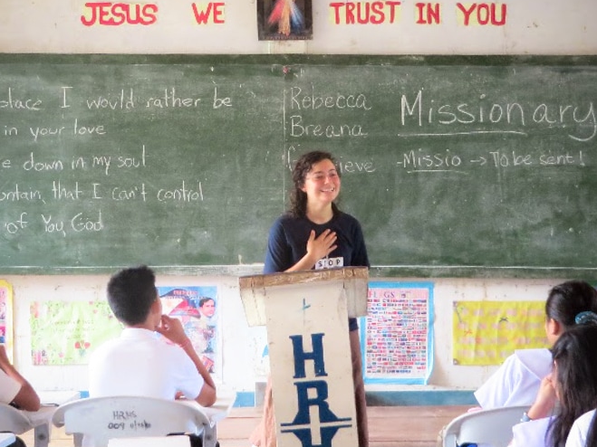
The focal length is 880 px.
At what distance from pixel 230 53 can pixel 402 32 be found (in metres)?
0.87

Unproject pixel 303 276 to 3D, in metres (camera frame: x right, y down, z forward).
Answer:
(0.01, 0.14, 2.25)

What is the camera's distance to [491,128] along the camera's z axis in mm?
4410

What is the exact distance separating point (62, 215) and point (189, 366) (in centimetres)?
186

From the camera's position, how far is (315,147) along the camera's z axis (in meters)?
4.42

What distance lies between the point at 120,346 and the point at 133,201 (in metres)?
1.74

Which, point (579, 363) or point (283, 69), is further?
point (283, 69)

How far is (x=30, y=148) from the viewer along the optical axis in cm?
440

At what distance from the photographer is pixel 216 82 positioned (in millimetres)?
4408

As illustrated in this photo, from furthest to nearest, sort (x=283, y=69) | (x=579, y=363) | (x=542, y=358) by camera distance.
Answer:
(x=283, y=69)
(x=542, y=358)
(x=579, y=363)

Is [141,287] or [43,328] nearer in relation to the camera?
[141,287]

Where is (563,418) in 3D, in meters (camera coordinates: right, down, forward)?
(0.65, 0.48, 2.15)

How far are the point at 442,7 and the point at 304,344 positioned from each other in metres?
2.65

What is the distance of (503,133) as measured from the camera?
4.41 meters

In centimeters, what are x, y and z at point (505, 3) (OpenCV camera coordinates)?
(104, -110, 441)

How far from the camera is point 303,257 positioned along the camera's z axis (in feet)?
10.0

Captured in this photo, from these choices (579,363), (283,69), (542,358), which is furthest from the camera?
(283,69)

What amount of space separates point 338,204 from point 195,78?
0.95 m

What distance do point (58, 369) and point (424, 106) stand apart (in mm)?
2299

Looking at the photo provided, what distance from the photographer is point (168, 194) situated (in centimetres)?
441

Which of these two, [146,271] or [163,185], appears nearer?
[146,271]

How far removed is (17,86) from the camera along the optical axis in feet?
14.4

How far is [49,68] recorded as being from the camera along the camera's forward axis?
441cm
